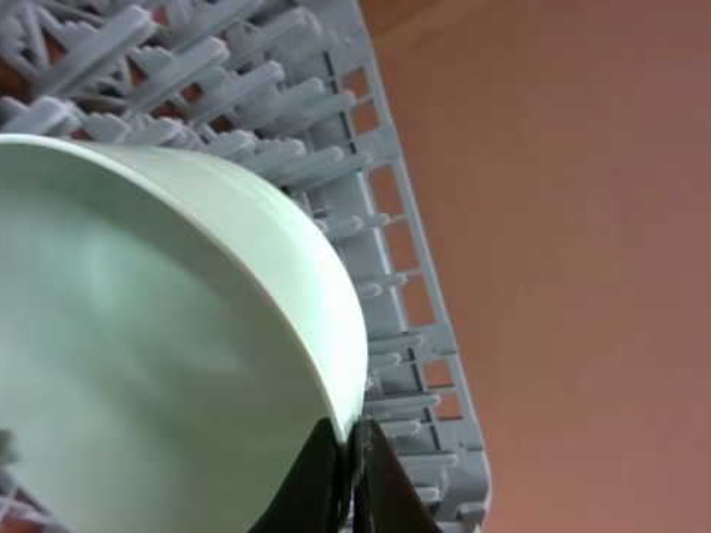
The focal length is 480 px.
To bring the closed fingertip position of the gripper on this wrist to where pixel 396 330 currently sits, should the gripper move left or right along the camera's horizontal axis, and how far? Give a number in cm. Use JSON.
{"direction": "right", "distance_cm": 4.0}

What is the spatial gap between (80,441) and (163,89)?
0.724 feet

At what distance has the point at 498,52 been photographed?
19.88 inches

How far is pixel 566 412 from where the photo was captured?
51.6cm

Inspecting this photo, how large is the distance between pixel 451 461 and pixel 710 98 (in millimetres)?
401

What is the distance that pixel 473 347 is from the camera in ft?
1.80

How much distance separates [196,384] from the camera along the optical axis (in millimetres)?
154

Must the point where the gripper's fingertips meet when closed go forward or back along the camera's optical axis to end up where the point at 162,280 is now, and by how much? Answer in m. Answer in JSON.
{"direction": "forward", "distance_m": 0.047}

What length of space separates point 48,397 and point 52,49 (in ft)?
0.66

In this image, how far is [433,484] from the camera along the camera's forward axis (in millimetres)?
412

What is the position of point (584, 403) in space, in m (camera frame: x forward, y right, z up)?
(0.508, 0.240, -0.144)

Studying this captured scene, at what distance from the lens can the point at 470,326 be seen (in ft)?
1.80

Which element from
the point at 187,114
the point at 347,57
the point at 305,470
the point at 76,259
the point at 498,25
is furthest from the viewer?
the point at 498,25

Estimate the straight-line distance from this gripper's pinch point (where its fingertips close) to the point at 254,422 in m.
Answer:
0.06

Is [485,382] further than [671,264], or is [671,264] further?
[485,382]

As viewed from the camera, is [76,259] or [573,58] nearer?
[76,259]

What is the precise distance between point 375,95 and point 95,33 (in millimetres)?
264

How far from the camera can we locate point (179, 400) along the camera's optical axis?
15.4 centimetres

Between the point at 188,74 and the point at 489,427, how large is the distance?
1.555 feet

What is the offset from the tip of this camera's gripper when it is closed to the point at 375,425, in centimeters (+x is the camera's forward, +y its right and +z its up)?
(-0.8, 0.6, 0.6)

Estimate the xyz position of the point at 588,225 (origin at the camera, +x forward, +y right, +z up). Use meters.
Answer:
(0.489, 0.235, 0.041)

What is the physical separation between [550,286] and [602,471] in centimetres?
20.4

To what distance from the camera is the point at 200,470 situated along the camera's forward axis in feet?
0.48

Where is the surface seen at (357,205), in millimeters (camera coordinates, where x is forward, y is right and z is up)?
(453, 2, 58)

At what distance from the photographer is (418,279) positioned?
0.47 m

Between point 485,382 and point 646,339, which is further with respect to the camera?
point 485,382

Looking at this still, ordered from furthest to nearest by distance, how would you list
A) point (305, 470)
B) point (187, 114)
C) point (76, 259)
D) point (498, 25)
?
point (498, 25) > point (187, 114) > point (76, 259) > point (305, 470)
